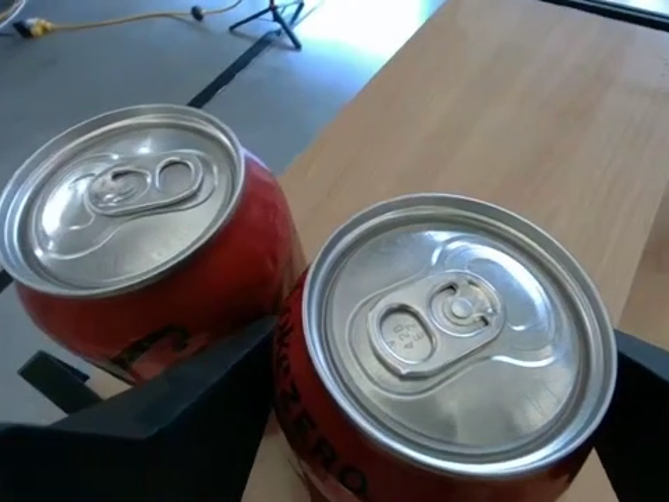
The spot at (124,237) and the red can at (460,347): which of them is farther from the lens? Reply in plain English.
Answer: My answer is the spot at (124,237).
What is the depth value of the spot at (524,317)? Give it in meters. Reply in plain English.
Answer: I'd say 0.081 m.
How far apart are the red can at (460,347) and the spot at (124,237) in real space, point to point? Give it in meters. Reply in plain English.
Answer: Roughly 0.077 m in a straight line.
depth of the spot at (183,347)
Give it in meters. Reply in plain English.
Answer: Roughly 0.109 m.
